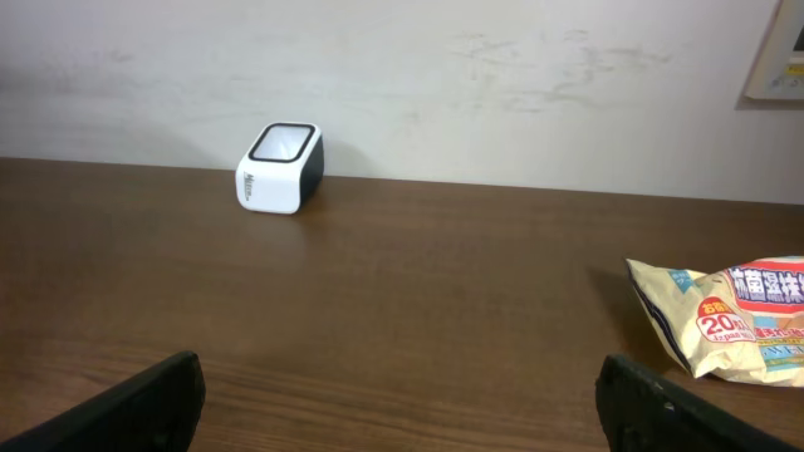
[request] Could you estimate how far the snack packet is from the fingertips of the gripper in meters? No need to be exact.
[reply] 0.31 m
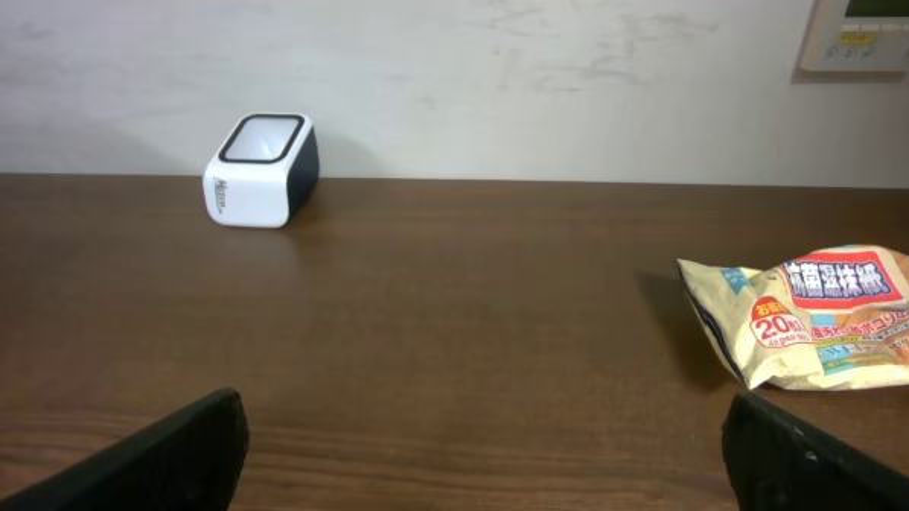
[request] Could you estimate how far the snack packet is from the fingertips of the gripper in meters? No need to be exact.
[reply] 0.35 m
